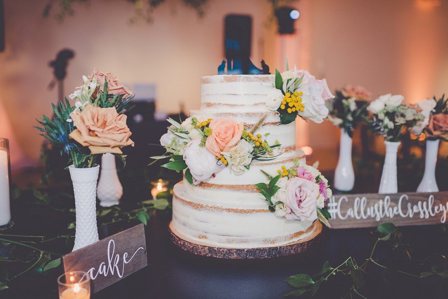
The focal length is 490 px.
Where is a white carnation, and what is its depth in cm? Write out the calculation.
Pixel: (237, 159)
Edge pixels: (237, 144), (239, 174)
Size in the image = √((239 − 237)² + (174 − 144)²) = 30 px
True size ≈ 5.7 cm
Depth = focal length × true size ÷ size in the image = 490 × 5.7 ÷ 30 = 93.1 cm
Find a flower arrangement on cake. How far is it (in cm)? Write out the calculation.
Pixel: (213, 147)
Edge pixels: (152, 156), (280, 145)
Size in the image = √((280 − 152)² + (156 − 145)²) = 128 px
True size ≈ 24.7 cm
Depth = focal length × true size ÷ size in the image = 490 × 24.7 ÷ 128 = 94.6 cm
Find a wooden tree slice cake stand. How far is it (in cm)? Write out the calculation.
Pixel: (247, 252)
Edge pixels: (177, 246), (318, 240)
Size in the image = √((318 − 177)² + (246 − 240)²) = 141 px
True size ≈ 28.2 cm
Depth = focal length × true size ÷ size in the image = 490 × 28.2 ÷ 141 = 98.0 cm
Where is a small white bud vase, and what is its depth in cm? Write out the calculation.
Pixel: (84, 204)
Edge pixels: (84, 168), (85, 246)
Size in the image = √((85 − 84)² + (246 − 168)²) = 78 px
True size ≈ 14.1 cm
Depth = focal length × true size ÷ size in the image = 490 × 14.1 ÷ 78 = 88.6 cm
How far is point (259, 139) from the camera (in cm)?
95.6
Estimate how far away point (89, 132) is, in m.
0.832
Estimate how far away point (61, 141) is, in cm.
86.9
